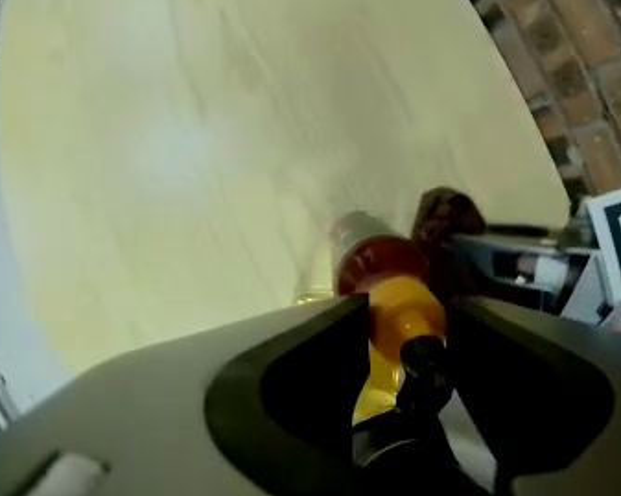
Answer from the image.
Quick one: depth of point [561, 297]? No need to be exact. Use a full sentence. The camera sees point [561, 297] at a depth of 141 millimeters.
Quick one: depth of point [293, 218]? No need to be exact. Use a full sentence. The camera sees point [293, 218] at a depth of 256 millimeters.
Quick one: depth of point [207, 21]? No need to be exact. Use a full sentence. The camera sees point [207, 21] at a depth of 228 millimeters.
Quick one: depth of point [503, 150]? No need to be exact. Use a full sentence. The camera sees point [503, 150] at a depth of 274 millimeters.
Quick one: depth of point [607, 8]? No need to be exact. Use a full sentence. The camera sees point [607, 8] at a depth of 102 millimeters.
Quick one: depth of point [585, 89]? No need to be exact. Use a full sentence. The camera sees point [585, 89] at a depth of 184 millimeters.
Is point [566, 266] in excess of 60 millimeters from the lens? Yes.
